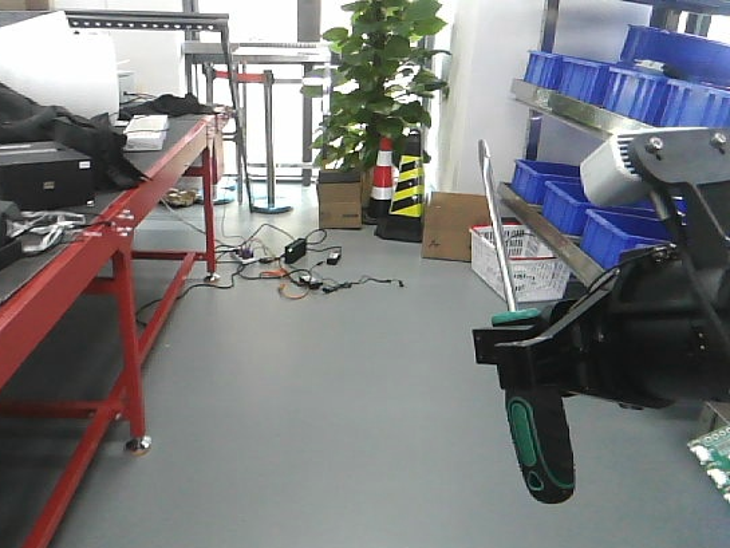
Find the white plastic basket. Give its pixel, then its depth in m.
(537, 272), 3.114 m
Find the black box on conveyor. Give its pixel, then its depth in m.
(36, 174), 1.648 m
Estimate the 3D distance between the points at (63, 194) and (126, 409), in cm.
68.7
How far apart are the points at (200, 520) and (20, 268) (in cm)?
84.4
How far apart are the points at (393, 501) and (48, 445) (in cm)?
113.9
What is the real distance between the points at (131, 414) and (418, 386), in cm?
103.2
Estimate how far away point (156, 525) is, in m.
1.809
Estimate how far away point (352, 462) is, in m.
2.037
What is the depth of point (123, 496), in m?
1.882
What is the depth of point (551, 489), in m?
0.362
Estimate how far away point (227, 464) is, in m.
2.013
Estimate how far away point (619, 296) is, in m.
0.292
